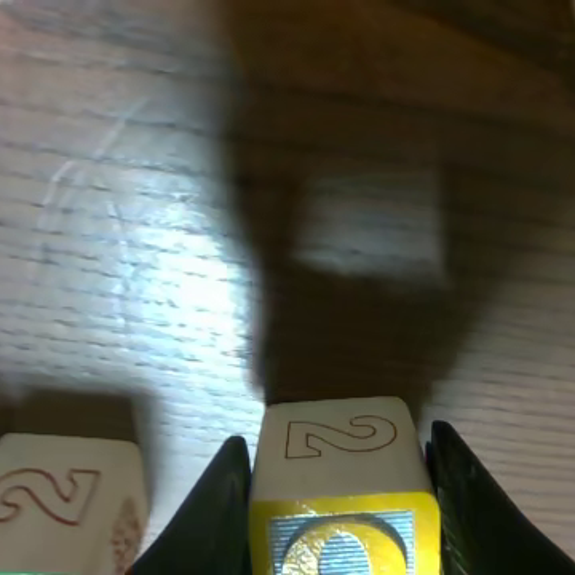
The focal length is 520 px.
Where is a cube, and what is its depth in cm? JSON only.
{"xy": [345, 508], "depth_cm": 7.8}
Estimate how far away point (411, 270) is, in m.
0.091
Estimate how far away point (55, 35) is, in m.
0.072
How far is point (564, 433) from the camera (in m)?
0.112
